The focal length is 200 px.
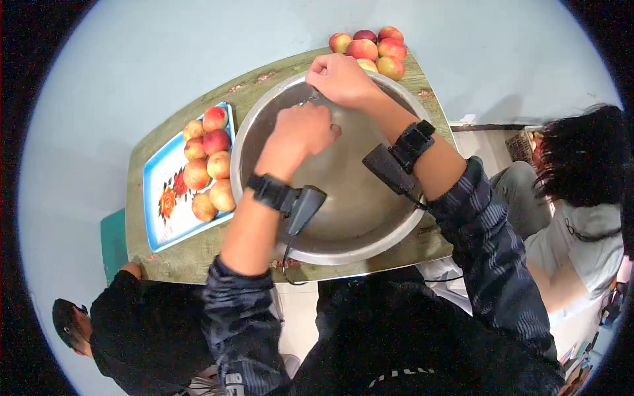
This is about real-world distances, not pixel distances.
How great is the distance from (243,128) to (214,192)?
15.6 cm

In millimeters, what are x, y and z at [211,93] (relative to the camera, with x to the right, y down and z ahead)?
(-379, -377, 498)

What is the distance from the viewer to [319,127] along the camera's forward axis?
268mm

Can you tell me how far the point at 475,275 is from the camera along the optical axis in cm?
19.7

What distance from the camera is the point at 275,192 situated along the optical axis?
0.240 m

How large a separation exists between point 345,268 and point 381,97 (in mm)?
303

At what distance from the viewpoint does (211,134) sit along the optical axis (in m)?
0.417

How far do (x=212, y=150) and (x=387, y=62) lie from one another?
458 mm

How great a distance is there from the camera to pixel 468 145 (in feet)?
3.355

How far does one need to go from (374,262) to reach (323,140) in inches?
9.40

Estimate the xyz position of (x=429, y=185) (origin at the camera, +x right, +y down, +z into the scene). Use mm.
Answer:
(126, -30, 229)

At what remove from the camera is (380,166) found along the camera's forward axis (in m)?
0.250

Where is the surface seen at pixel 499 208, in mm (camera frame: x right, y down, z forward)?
(218, -2, 191)

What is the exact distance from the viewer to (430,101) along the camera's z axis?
379mm

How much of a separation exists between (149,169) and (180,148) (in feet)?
0.511

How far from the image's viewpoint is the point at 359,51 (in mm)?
370

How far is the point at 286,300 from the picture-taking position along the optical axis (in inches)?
45.78

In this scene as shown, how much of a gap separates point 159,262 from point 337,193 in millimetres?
605
